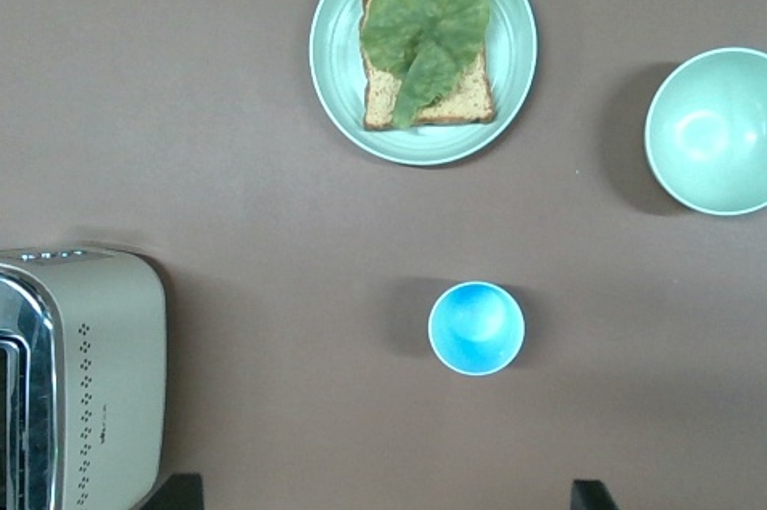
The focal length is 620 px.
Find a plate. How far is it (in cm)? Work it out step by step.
Pixel: (337, 74)
Endpoints: (310, 48), (536, 48)
Apparent size = 536 - 310 = 226 px
True size ≈ 19.9 cm
Depth = focal length * true size / apparent size = 620 * 19.9 / 226 = 54.6 cm
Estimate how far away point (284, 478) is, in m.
0.613
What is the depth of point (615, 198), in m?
0.567
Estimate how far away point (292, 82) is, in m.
0.573
